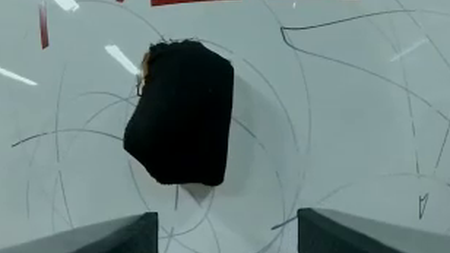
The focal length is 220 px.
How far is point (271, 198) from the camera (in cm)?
19.7
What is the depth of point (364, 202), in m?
0.20
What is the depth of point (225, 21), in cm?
23.3
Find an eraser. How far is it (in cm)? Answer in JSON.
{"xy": [183, 116], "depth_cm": 15.7}
